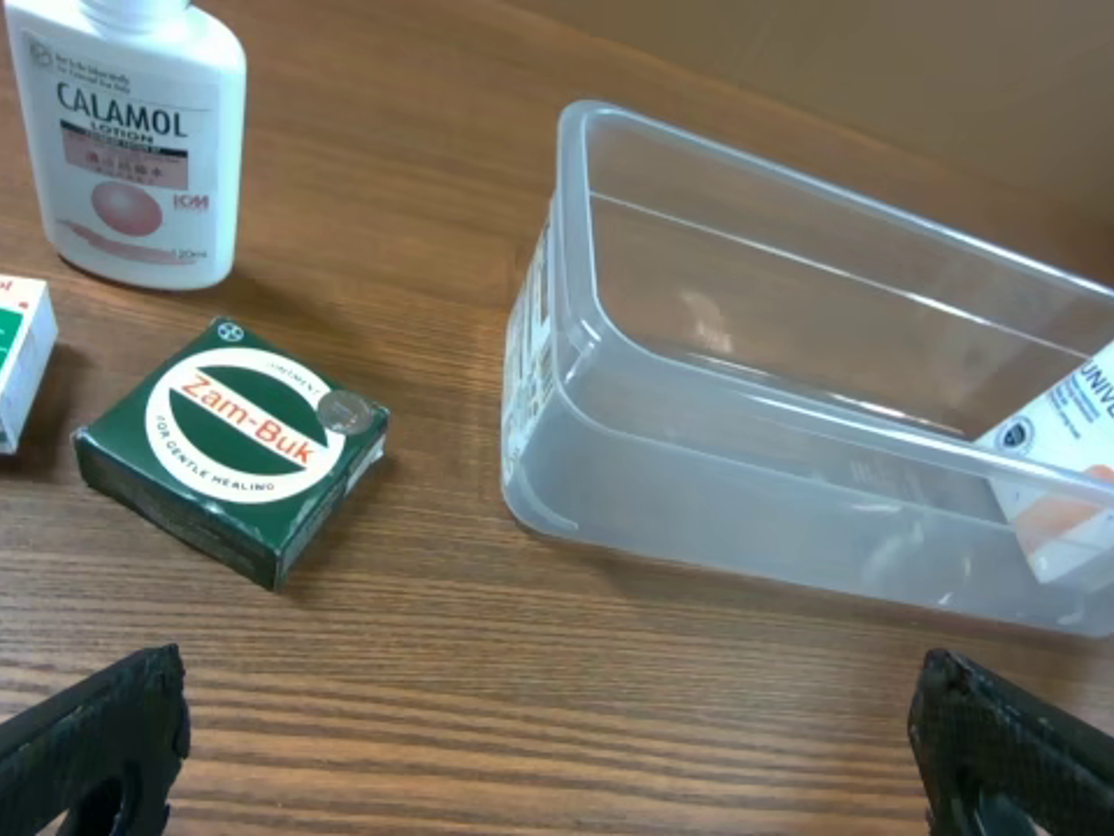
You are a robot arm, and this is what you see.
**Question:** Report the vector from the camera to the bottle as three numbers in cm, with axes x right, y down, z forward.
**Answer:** [-11.7, -9.8, 20.7]

